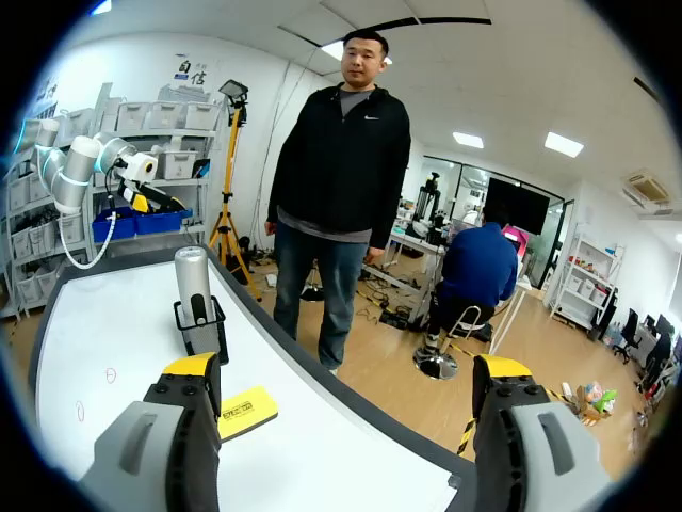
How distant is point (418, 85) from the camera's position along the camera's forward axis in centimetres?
236.2

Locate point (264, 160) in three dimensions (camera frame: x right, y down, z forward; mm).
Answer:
(-1005, -1237, 2437)

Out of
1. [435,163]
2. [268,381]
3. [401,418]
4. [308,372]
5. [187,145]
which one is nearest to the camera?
[268,381]

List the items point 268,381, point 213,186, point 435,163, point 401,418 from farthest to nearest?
point 435,163 > point 213,186 > point 401,418 > point 268,381

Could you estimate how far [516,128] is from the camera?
232.4 centimetres

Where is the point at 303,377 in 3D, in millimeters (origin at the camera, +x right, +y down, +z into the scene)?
(-73, 194, 337)

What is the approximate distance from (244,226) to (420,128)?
4.08 metres

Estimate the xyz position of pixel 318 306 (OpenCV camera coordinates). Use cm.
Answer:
(-25.7, 40.8, 198.7)

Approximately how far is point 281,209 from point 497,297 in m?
1.25

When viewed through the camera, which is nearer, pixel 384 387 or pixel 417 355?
pixel 384 387

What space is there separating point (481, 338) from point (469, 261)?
1.24 m

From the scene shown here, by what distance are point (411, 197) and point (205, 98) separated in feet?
17.03

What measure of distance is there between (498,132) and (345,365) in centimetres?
422.7

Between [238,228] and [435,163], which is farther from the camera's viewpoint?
[435,163]

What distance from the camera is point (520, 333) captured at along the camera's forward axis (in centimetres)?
203.8

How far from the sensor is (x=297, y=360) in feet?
1.23

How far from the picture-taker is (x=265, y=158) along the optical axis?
2435 millimetres

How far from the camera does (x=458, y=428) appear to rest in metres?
0.93

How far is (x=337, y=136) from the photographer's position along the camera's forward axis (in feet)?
2.44

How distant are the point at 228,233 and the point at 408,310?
183.9 cm

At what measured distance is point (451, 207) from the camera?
5.26 m

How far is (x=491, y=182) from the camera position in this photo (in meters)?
1.65

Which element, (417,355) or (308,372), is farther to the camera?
(417,355)
